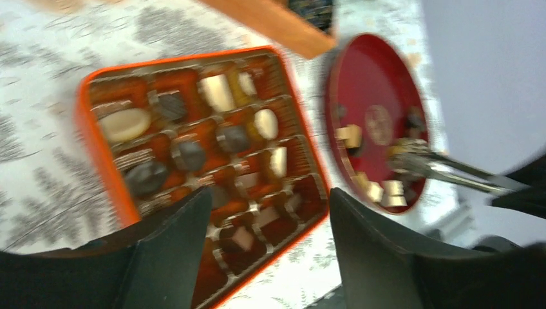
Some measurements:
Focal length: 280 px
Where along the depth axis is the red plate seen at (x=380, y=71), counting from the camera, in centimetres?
~50.1 centimetres
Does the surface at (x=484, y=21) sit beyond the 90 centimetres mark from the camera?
no
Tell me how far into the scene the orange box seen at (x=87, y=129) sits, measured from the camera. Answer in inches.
~6.9 inches
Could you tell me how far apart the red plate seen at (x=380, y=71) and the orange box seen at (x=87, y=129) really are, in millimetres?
~472 millimetres
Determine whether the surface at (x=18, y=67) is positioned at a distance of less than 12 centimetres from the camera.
no
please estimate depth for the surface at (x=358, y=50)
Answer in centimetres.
~46.4 centimetres
